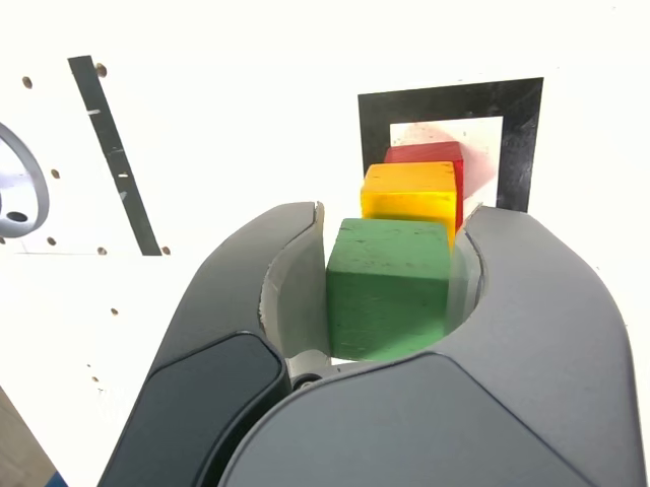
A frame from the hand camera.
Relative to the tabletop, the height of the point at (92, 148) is 0.0 cm.
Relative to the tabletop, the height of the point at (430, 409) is 20.2 cm.
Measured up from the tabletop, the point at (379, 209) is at 8.1 cm.
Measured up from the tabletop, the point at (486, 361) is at 19.2 cm.
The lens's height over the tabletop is 24.1 cm.
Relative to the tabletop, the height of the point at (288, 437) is 20.9 cm.
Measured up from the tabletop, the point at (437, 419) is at 20.3 cm.
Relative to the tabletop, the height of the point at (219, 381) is 20.0 cm.
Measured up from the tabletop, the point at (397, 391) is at 20.0 cm.
